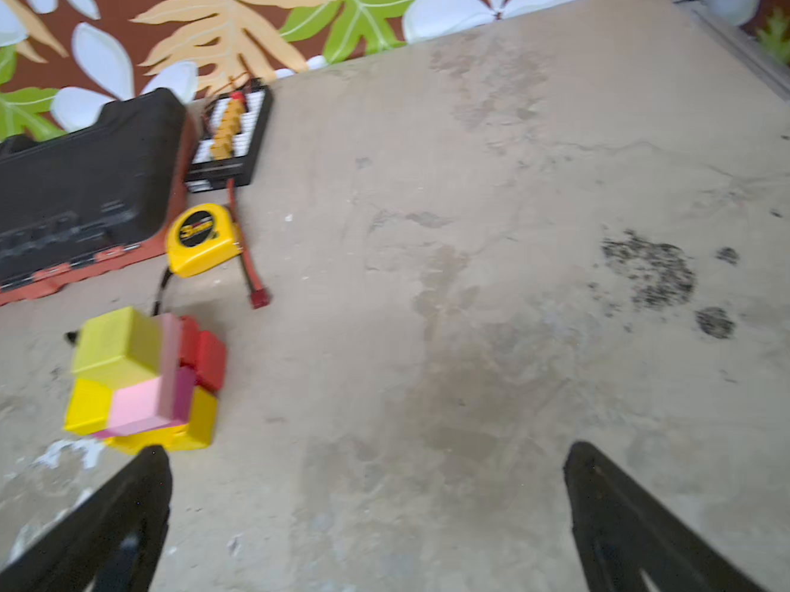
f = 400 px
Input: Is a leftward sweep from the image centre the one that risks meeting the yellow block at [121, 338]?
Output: yes
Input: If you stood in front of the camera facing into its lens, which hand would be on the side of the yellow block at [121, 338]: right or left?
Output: right
